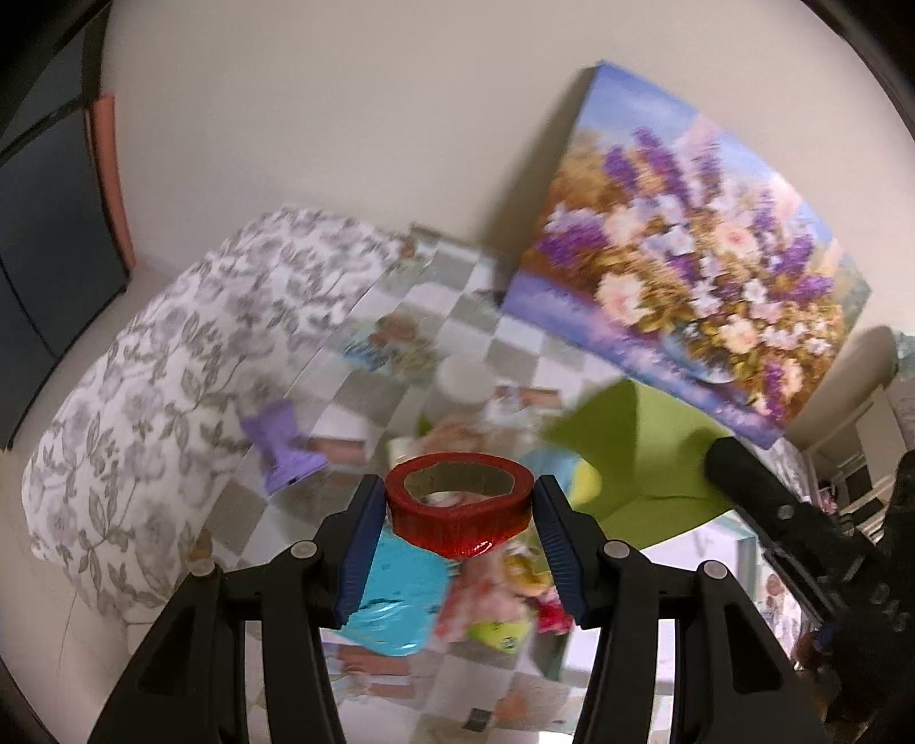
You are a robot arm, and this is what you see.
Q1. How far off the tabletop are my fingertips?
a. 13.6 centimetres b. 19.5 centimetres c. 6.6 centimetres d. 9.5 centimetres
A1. b. 19.5 centimetres

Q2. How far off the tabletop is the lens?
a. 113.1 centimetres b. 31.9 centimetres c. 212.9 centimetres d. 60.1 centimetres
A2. b. 31.9 centimetres

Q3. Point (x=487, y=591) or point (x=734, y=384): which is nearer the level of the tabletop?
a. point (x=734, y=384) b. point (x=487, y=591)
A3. b. point (x=487, y=591)

